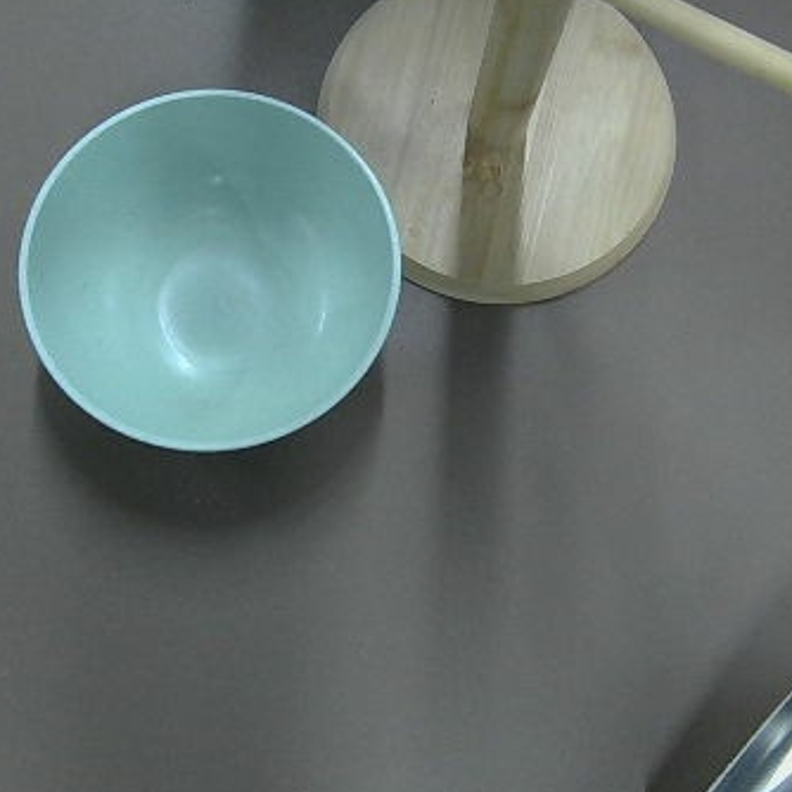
(1) Is the pale green bowl at 209,257 too wide for a 0.2 meters grip? (Y/N)
Solution: N
(2) Tell me which way the pale green bowl at 209,257 should move sideways to be centred in the frame.
Solution: right
